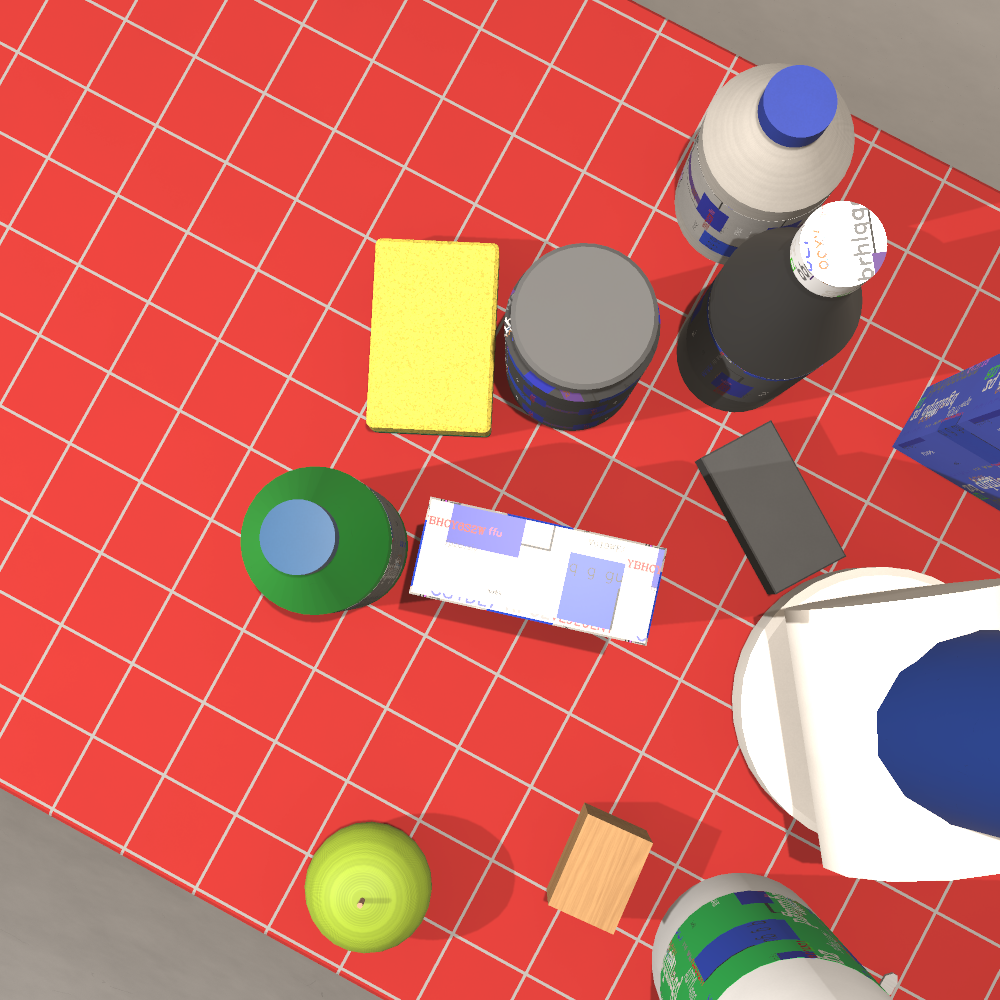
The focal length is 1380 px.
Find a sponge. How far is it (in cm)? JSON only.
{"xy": [433, 338], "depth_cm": 67.8}
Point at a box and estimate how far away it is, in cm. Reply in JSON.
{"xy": [770, 508], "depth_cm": 67.5}
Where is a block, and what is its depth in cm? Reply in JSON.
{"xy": [598, 868], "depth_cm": 65.6}
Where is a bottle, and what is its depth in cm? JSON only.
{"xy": [763, 157], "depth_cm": 58.1}
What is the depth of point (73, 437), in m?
0.705
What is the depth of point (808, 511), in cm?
67.5
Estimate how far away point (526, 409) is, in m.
0.683
